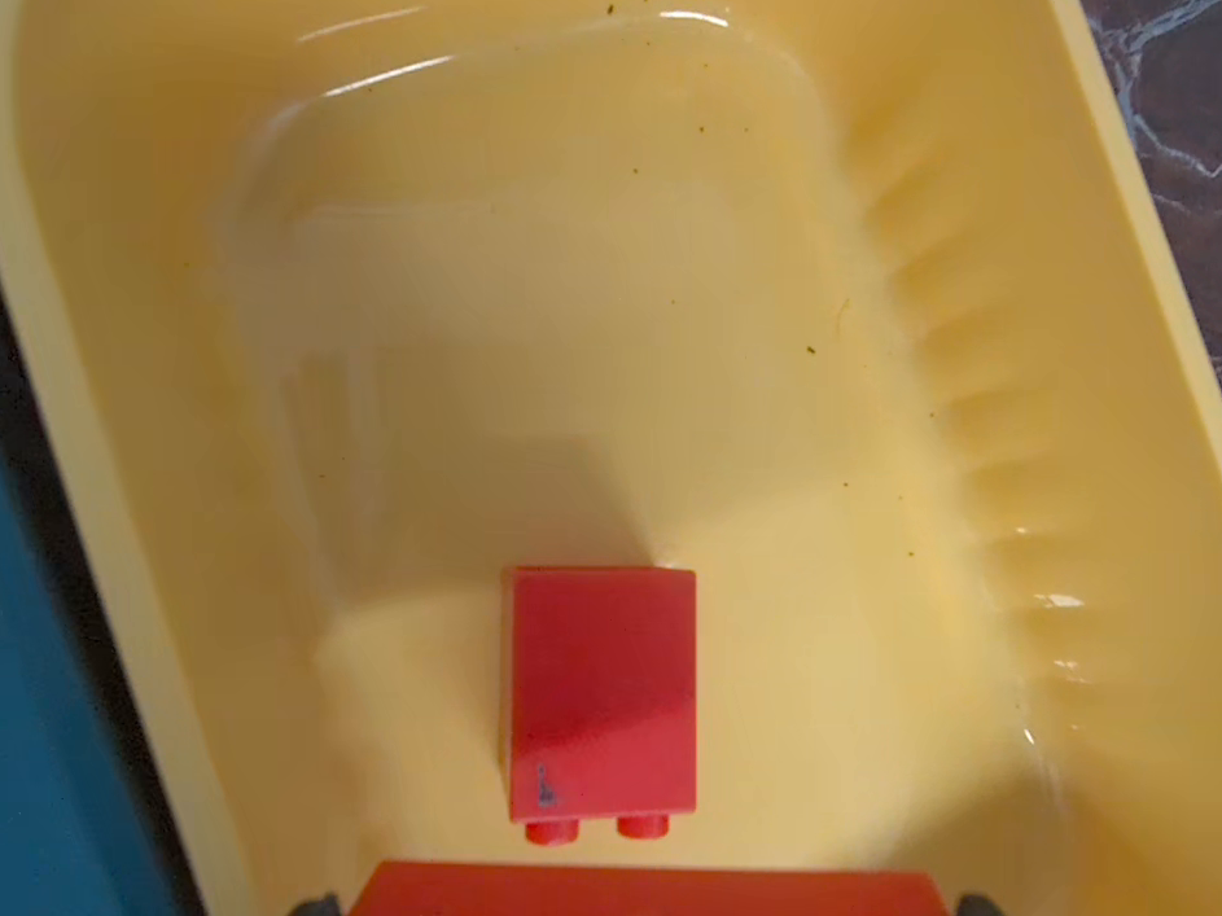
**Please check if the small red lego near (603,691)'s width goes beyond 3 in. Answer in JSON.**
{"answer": false}

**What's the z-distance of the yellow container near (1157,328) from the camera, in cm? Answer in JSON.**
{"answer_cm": 14.6}

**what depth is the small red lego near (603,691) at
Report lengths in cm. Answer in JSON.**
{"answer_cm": 14.6}

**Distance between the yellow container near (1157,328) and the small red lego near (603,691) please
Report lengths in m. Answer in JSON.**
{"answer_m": 0.109}

